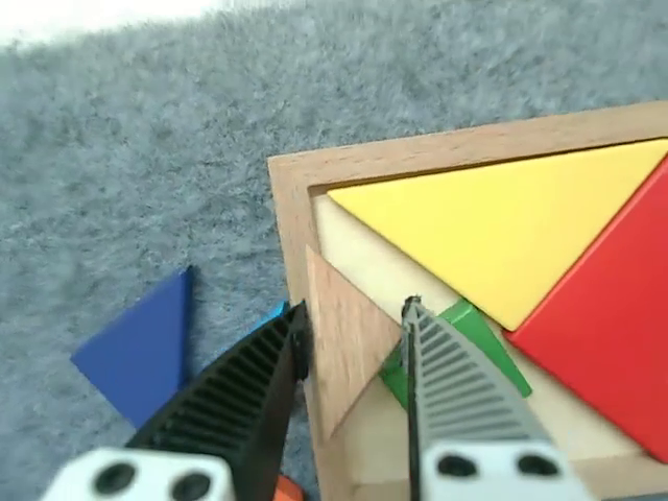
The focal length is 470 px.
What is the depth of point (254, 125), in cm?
14.0
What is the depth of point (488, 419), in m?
0.084
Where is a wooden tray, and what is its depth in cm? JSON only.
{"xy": [291, 209], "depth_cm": 13.6}
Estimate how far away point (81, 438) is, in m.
0.160
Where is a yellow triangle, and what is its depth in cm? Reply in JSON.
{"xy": [500, 224], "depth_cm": 13.4}
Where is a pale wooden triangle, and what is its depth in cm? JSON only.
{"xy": [344, 366], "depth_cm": 12.4}
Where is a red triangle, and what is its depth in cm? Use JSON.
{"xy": [606, 313], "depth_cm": 13.9}
